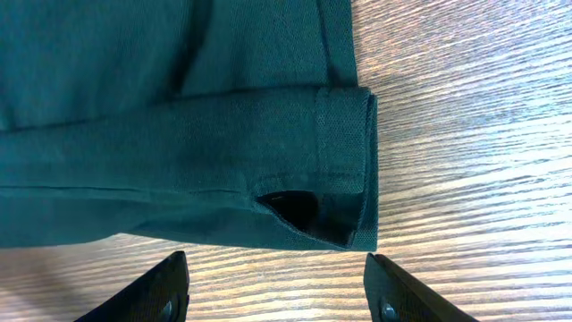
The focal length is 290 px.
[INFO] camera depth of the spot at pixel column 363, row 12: 11.2 cm
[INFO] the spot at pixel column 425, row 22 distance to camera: 10.8 cm
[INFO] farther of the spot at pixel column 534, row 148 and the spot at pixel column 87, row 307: the spot at pixel column 87, row 307
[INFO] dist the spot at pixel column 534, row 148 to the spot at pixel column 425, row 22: 6.7 cm
